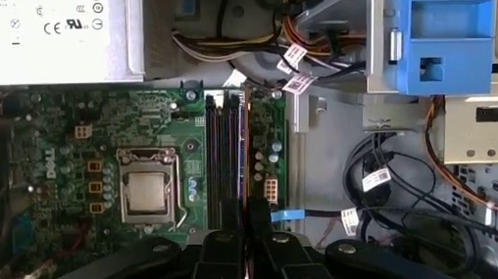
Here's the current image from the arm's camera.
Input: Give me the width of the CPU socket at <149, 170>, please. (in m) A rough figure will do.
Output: roughly 0.05 m
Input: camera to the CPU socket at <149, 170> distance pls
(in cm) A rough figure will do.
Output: I'd say 33 cm.
